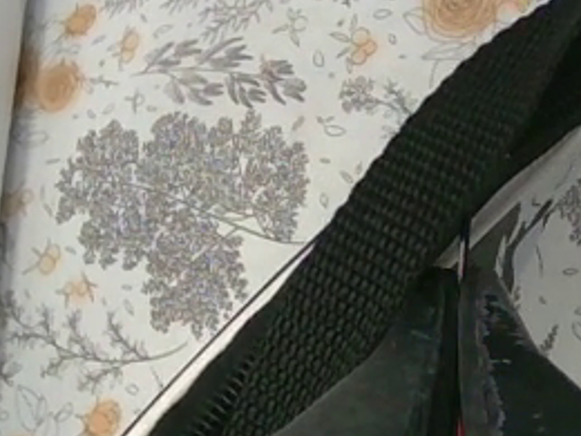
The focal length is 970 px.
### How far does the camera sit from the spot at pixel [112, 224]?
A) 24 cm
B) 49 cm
B)

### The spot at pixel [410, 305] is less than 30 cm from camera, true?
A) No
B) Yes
B)

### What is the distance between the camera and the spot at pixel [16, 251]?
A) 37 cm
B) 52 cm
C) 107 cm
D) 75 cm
B)

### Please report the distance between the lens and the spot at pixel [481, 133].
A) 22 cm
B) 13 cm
B)

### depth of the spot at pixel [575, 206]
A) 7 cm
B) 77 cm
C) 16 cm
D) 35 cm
D)

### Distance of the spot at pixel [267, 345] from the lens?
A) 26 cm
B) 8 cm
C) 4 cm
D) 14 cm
D)

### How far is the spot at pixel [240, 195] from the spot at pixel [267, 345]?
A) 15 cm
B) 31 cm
B)

